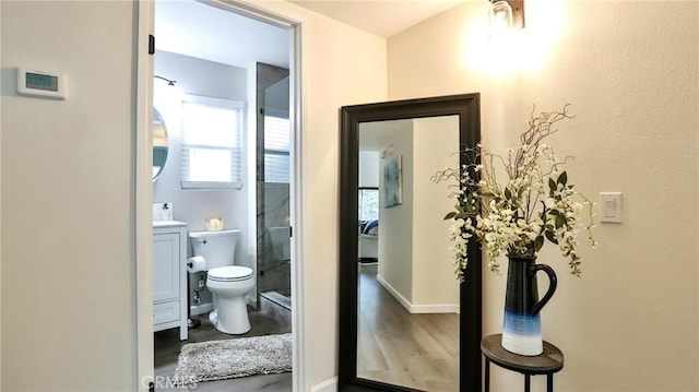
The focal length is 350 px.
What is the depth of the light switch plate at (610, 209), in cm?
138.8
